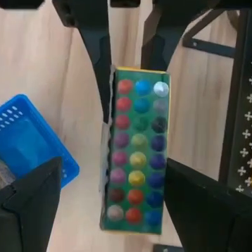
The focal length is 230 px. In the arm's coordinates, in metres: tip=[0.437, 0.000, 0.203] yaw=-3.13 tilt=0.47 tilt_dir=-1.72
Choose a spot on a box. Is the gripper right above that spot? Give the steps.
Box: at (137, 149)
Going straight down, the gripper lands at: (114, 165)
Gap right in the picture ≈ 0.006 m
Gap up in the picture ≈ 0.008 m
Picture right, in the arm's axes = (cos(yaw), sin(yaw)) = (cos(-3.13), sin(-3.13)) = (-1.000, -0.012)
Picture up, in the arm's axes = (-sin(yaw), cos(yaw)) = (0.012, -1.000)
Move = gap right × picture right + gap up × picture up = 0.006 × (-1.000, -0.012) + 0.008 × (0.012, -1.000) = (-0.006, -0.008) m
New position = tip + move = (0.437, 0.000) + (-0.006, -0.008) = (0.431, -0.008) m
Distance to move = √((-0.006)² + (-0.008)²) = 0.010 m
Lined up (within 0.02 m)? 0.010 < 0.02, so yes
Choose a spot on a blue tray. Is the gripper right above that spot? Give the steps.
Blue tray: at (11, 147)
Going straight down, the gripper lands at: (114, 165)
Gap right in the picture ≈ -0.104 m
Gap up in the picture ≈ 0.010 m
Picture right, in the arm's axes = (cos(yaw), sin(yaw)) = (cos(-3.13), sin(-3.13)) = (-1.000, -0.012)
Picture up, in the arm's axes = (-sin(yaw), cos(yaw)) = (0.012, -1.000)
Move = gap right × picture right + gap up × picture up = -0.104 × (-1.000, -0.012) + 0.010 × (0.012, -1.000) = (0.104, -0.009) m
New position = tip + move = (0.437, 0.000) + (0.104, -0.009) = (0.541, -0.009) m
Distance to move = √(0.104² + (-0.009)²) = 0.104 m
Lined up (within 0.02 m)? 0.104 ≥ 0.02, so no
